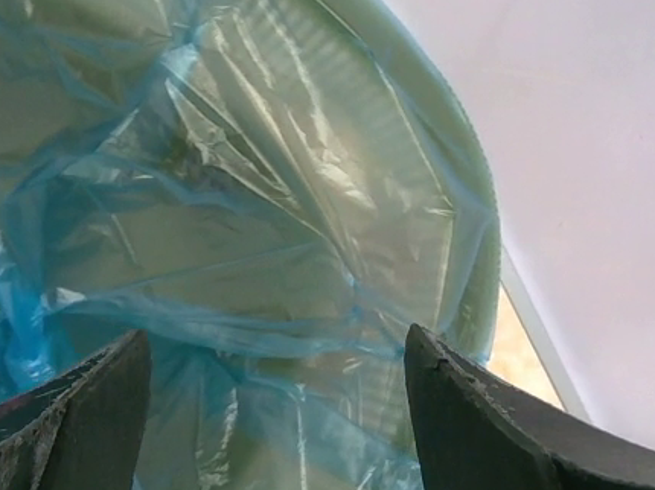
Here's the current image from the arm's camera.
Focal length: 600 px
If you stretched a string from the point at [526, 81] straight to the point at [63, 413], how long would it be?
50.4 centimeters
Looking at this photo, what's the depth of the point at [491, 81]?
54.3 centimeters
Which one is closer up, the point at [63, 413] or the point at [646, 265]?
the point at [63, 413]
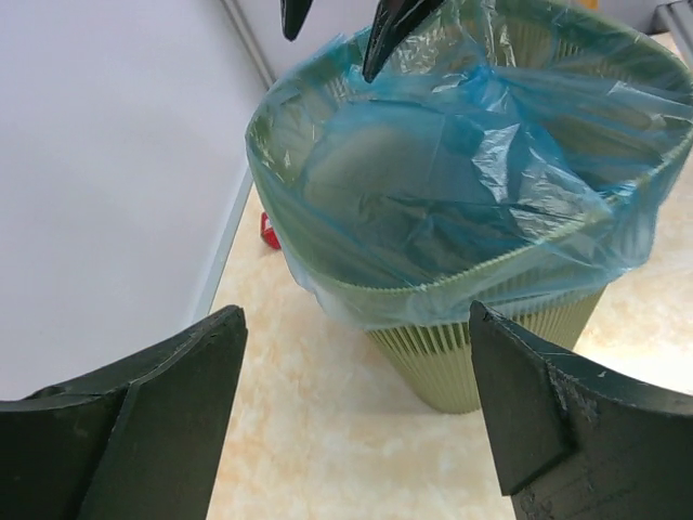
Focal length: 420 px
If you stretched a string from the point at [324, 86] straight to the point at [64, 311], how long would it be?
37.3 centimeters
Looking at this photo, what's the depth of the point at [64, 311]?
46.0 centimeters
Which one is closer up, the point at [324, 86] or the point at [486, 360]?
the point at [486, 360]
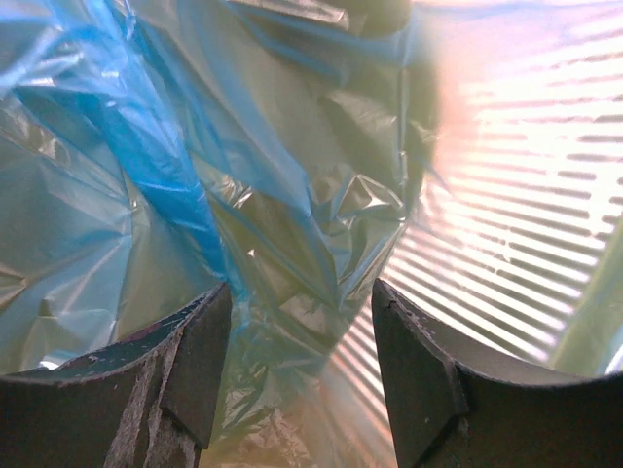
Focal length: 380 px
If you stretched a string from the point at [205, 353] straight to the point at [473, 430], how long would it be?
7.3 centimeters
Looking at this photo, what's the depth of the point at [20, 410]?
4.3 centimeters
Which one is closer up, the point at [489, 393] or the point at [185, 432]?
the point at [489, 393]
